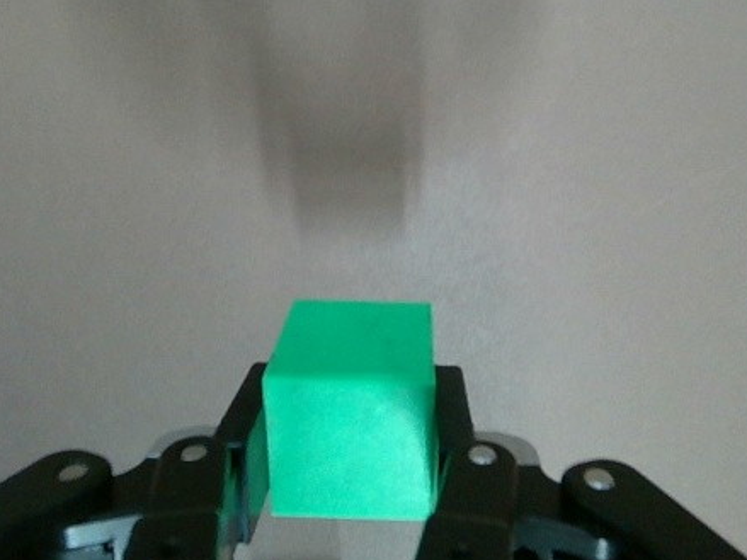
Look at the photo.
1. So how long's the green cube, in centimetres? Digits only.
5
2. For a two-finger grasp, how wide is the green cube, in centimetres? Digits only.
3
